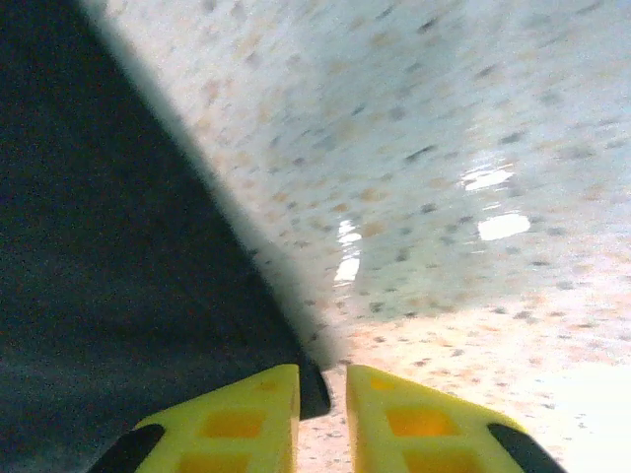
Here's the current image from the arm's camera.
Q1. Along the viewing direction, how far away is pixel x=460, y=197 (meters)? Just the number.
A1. 0.083

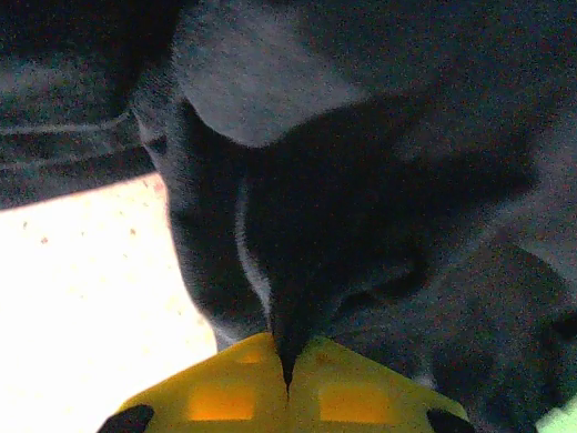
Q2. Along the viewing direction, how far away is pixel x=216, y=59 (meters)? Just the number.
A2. 0.092

